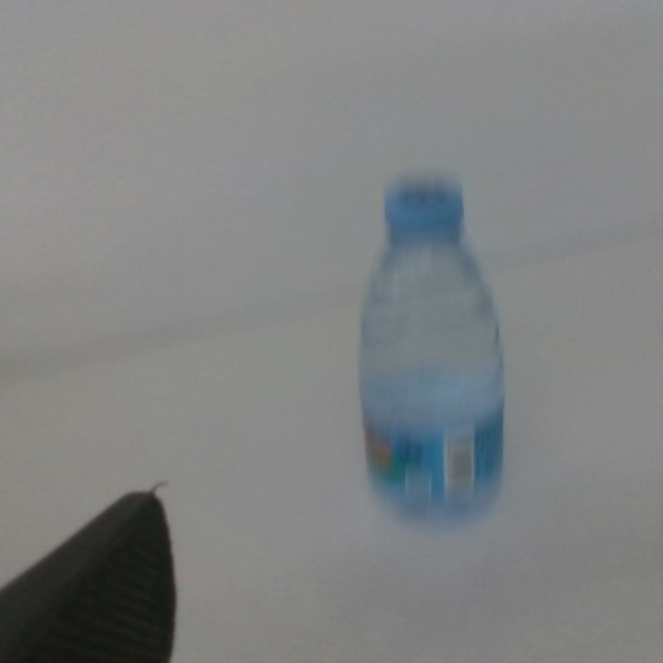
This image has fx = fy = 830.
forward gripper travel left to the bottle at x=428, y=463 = 215 millimeters
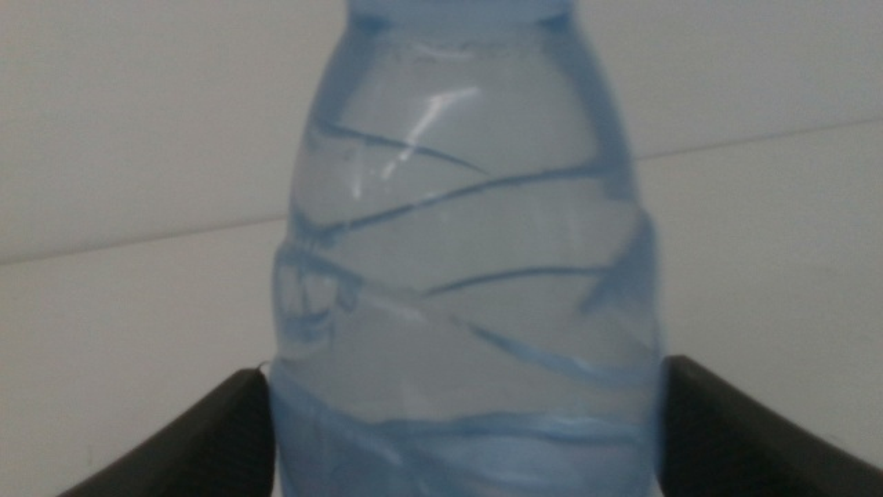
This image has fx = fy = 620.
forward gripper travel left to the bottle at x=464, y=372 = 102 millimeters
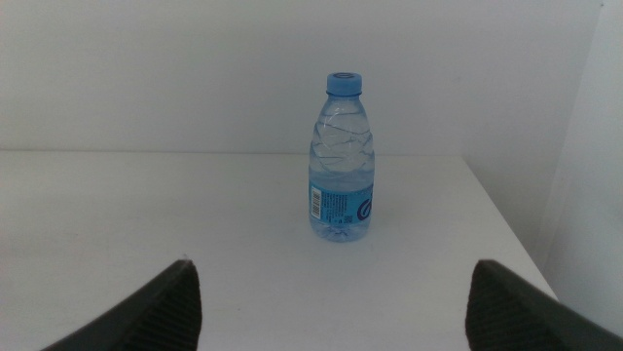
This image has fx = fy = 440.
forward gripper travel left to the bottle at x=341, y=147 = 290 millimeters
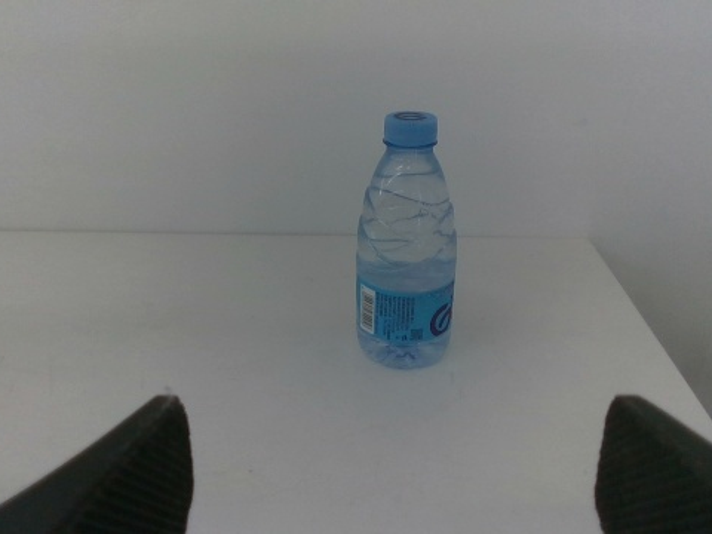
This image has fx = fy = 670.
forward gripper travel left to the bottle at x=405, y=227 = 290 millimeters
